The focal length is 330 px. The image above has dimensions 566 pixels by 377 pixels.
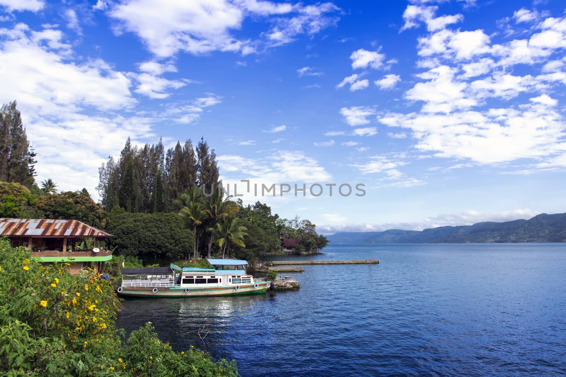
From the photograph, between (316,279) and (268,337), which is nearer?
(268,337)

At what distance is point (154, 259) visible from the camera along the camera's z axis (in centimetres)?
5105

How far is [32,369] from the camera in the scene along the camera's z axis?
6681mm

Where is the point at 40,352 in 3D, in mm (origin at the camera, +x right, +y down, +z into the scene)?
(-4669, 3156, 6435)

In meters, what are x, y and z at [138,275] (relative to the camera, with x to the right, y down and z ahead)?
(-15.64, 9.40, 36.15)

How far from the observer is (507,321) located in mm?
26936

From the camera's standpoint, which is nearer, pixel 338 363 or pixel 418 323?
pixel 338 363

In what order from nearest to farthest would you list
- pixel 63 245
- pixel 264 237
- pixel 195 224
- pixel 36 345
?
pixel 36 345
pixel 63 245
pixel 195 224
pixel 264 237

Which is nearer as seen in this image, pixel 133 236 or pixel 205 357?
pixel 205 357

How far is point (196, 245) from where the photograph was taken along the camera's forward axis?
197ft

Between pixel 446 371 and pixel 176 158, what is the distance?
223ft

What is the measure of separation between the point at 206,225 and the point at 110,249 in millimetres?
18180

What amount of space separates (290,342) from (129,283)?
21.1 metres

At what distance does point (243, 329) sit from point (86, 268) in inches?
614

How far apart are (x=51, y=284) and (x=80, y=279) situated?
61.2 inches

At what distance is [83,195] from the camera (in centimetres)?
4717

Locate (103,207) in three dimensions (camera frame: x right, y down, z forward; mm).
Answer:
(-40196, 4197, 75097)

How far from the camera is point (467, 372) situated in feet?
57.1

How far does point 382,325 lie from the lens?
2612 cm

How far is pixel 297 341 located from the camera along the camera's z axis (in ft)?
73.3

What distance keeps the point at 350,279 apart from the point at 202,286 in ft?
86.0

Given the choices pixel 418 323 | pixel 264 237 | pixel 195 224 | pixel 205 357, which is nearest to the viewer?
pixel 205 357

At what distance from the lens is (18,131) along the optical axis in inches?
2276
